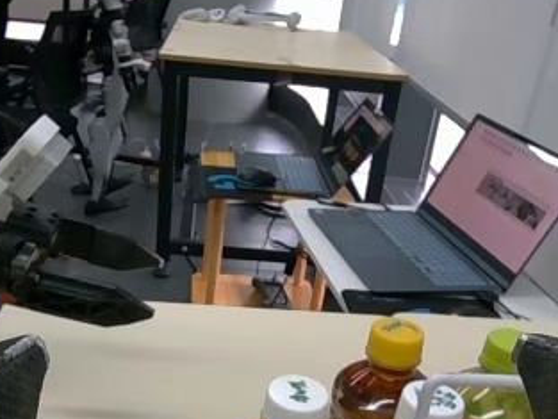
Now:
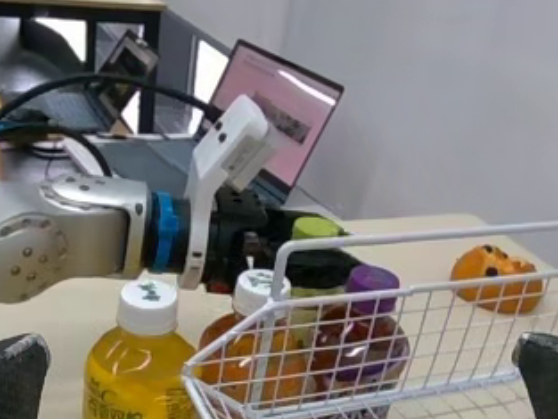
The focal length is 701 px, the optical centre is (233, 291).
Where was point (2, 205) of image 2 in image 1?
moved
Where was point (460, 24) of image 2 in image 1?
out of view
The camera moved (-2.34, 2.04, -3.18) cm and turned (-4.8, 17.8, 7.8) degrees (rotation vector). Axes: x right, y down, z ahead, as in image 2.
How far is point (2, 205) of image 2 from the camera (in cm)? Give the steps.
In image 1: it moved, so can't triangulate
Estimated depth ~ 36.4 cm
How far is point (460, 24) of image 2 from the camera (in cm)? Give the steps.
In image 1: out of view, so can't triangulate
Estimated depth ~ 101.5 cm
